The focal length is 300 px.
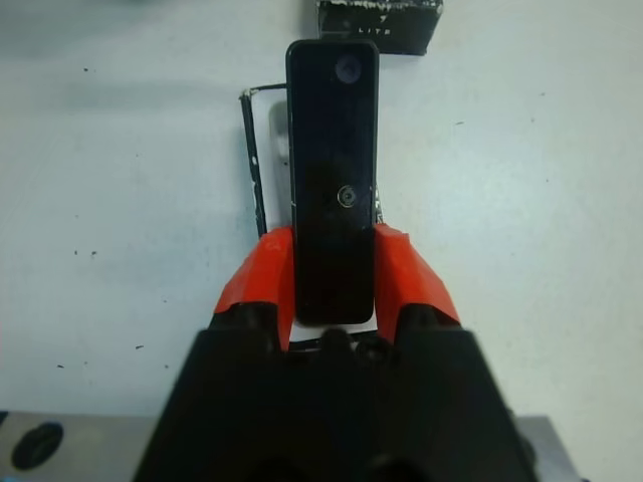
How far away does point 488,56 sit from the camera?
0.15 m

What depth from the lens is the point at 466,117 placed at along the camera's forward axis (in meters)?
0.15

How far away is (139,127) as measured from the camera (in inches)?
5.54

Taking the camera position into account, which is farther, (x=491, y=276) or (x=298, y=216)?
(x=491, y=276)

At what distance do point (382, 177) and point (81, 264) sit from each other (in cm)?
14.2

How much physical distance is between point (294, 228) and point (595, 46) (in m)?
0.19

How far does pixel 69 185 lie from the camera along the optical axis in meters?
0.14

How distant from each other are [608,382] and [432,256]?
0.335 feet

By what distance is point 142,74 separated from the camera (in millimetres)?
144

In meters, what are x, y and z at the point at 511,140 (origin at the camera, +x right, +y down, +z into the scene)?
(0.090, -0.060, 0.149)

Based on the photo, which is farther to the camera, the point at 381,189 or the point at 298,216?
the point at 381,189

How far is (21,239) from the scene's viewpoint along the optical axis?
5.17 inches

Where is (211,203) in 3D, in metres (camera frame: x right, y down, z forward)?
(-0.056, -0.026, 0.139)

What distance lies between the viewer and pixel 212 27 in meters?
0.15

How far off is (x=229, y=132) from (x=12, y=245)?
11.0cm

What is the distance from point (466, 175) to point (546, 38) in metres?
0.09

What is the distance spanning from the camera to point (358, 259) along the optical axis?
0.368 feet

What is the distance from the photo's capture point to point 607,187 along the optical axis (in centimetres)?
14.8

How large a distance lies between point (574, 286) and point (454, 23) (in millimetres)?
146

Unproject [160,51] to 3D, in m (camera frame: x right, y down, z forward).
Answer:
(-0.084, -0.103, 0.146)

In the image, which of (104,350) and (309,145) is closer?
(309,145)
